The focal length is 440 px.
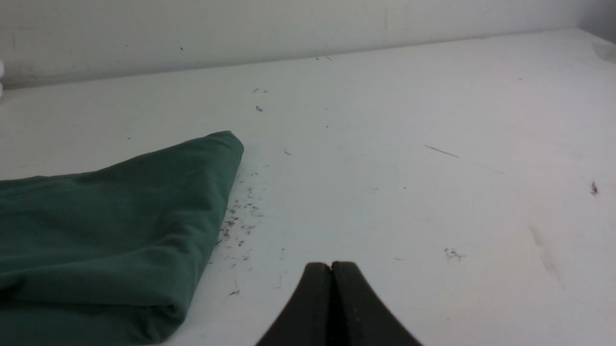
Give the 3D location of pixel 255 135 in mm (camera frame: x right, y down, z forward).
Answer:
(-74, -54, 517)

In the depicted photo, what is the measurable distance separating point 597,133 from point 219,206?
1.290ft

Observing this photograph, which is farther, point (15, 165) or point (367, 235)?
point (15, 165)

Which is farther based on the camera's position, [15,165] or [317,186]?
[15,165]

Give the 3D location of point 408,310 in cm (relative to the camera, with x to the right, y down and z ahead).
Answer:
(6.0, 8.5, 28.6)

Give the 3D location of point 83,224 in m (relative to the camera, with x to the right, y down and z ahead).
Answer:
(-0.192, 0.036, 0.360)

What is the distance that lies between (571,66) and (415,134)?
1.017 ft

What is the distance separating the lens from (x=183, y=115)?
0.58 meters

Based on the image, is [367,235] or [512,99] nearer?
[367,235]

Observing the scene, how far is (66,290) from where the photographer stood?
0.950 feet

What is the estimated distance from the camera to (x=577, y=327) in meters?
0.27

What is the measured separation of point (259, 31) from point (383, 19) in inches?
8.33

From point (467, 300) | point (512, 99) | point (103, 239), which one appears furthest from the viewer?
point (512, 99)

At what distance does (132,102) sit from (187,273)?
16.77 inches

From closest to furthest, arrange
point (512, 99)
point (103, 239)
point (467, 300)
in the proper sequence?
point (467, 300) → point (103, 239) → point (512, 99)

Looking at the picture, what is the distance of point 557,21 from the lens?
0.77m

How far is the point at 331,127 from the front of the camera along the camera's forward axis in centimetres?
51.8

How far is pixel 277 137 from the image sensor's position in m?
0.51

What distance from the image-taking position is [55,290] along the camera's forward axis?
292 millimetres

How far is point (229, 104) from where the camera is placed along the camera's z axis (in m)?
0.60

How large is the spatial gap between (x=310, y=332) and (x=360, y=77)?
1.984 feet

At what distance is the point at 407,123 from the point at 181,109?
307mm

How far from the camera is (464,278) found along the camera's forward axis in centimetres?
30.5
